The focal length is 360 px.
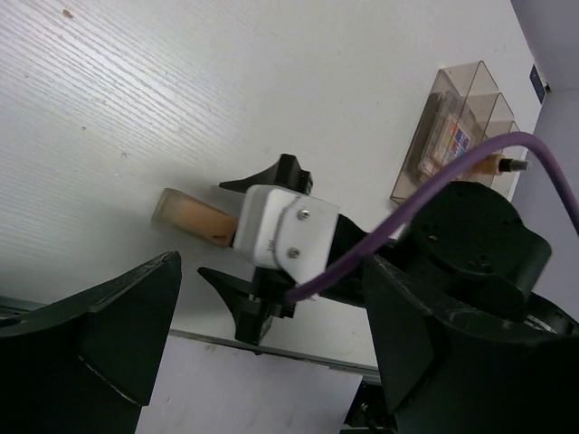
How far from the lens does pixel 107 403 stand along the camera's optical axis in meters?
0.09

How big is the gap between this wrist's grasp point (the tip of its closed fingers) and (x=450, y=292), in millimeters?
108

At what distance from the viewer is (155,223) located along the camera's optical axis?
0.32m

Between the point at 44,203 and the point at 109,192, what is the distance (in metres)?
0.05

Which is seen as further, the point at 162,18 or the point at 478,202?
the point at 162,18

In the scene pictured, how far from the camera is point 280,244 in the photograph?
17.7 centimetres

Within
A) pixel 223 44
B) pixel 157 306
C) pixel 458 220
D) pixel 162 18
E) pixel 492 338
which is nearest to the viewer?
pixel 492 338

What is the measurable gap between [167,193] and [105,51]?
0.12 meters

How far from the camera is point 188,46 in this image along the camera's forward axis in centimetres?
30.9

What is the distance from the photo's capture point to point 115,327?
3.72 inches

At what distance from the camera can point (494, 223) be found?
0.600 ft

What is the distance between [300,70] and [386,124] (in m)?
0.16

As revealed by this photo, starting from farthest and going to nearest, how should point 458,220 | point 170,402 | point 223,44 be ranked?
point 170,402 > point 223,44 > point 458,220

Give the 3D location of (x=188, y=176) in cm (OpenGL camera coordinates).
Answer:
(-8.7, 4.1, -32.9)

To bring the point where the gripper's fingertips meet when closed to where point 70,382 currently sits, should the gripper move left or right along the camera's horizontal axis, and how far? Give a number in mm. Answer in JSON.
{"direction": "left", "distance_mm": 40}

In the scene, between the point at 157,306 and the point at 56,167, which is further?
the point at 56,167

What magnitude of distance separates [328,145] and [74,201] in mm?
277

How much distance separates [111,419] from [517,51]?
873 millimetres

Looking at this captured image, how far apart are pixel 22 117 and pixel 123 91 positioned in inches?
2.88

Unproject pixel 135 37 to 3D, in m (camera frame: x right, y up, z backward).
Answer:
(-0.118, 0.147, -0.282)

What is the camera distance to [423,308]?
86 mm

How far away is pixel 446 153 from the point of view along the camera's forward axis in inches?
20.01

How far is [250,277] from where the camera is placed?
390mm

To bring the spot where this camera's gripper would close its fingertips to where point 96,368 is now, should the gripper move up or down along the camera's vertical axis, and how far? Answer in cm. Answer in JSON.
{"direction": "down", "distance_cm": 1.9}

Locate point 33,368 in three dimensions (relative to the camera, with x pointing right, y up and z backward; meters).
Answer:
(-0.046, -0.027, -0.064)

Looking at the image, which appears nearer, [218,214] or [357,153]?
[218,214]

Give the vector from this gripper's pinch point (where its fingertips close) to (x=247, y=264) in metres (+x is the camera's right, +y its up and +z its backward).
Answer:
(-0.033, -0.031, -0.236)
